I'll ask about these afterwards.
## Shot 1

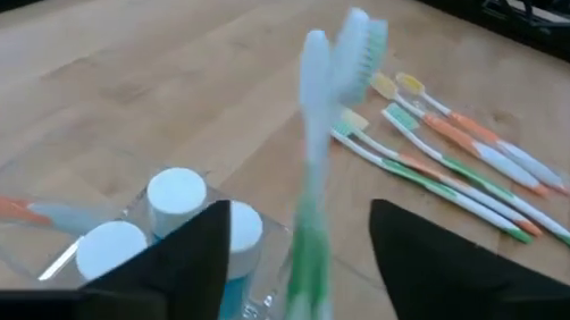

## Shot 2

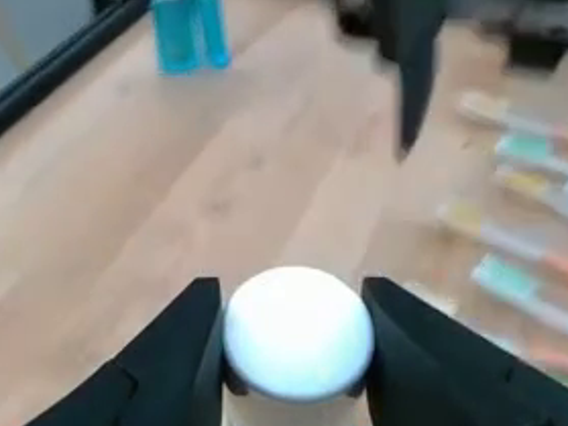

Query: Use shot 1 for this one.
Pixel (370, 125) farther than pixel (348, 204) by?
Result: 0.064 meters
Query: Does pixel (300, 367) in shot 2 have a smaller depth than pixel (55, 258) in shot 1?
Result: yes
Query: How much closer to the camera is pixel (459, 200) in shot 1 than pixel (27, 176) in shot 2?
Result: 0.176 meters
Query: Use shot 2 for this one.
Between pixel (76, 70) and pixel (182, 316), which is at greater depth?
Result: pixel (76, 70)
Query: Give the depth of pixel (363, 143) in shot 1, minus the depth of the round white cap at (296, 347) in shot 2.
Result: 0.229 meters
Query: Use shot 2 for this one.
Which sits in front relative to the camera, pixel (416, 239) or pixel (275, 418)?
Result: pixel (275, 418)
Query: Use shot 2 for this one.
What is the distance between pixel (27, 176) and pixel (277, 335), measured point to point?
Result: 0.418 meters
